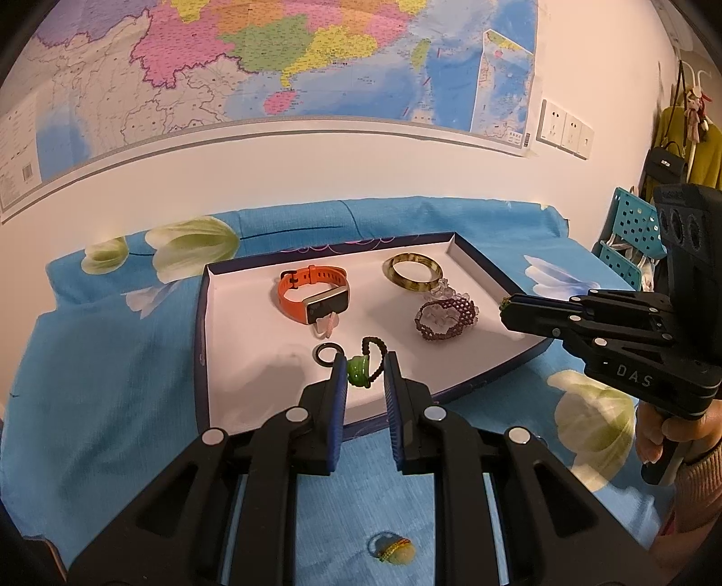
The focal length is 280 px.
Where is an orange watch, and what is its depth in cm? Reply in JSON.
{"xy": [314, 308], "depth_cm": 22.5}
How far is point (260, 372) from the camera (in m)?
0.190
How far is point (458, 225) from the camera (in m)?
0.412
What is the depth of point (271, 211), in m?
0.317
